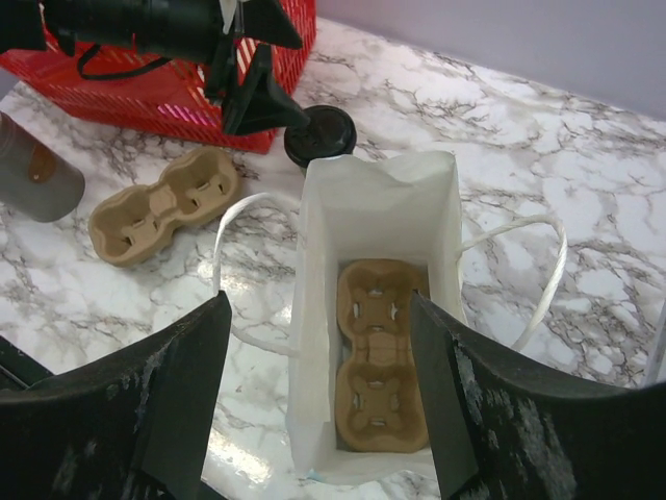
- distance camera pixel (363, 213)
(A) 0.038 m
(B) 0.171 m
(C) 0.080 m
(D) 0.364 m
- D
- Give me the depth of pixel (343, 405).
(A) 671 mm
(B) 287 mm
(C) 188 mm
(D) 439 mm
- D
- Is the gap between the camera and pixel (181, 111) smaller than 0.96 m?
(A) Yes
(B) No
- A
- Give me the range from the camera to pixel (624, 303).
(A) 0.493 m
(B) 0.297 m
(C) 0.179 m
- A
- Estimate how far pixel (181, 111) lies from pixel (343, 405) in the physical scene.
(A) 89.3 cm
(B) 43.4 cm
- B
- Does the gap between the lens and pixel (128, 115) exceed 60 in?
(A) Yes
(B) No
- B
